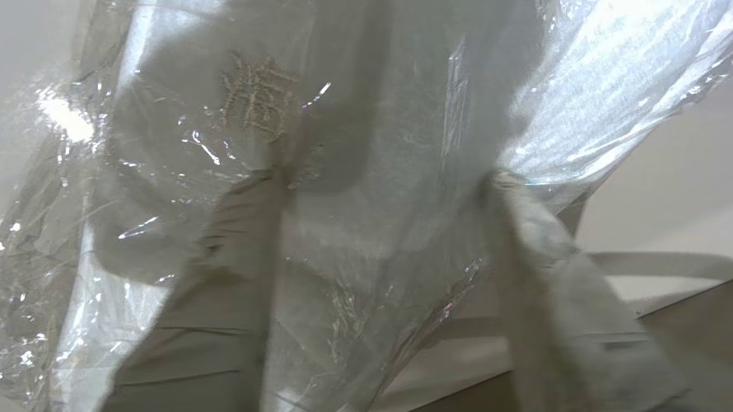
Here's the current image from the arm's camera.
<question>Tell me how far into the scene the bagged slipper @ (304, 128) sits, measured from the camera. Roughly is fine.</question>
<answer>about 13 cm</answer>
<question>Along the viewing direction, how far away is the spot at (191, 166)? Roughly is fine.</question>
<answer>about 13 cm</answer>
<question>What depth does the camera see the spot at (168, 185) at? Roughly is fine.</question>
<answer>about 14 cm</answer>
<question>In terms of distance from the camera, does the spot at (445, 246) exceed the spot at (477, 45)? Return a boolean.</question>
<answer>true</answer>
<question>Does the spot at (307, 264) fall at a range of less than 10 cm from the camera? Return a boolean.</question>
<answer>false</answer>
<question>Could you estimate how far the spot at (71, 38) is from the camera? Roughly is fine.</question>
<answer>about 12 cm</answer>
